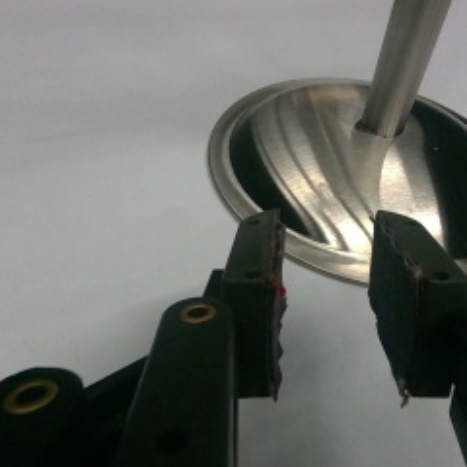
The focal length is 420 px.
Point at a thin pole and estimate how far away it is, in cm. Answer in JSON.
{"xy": [392, 82], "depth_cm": 16.4}
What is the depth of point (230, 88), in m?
0.230
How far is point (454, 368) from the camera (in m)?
0.076
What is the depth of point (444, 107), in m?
0.234
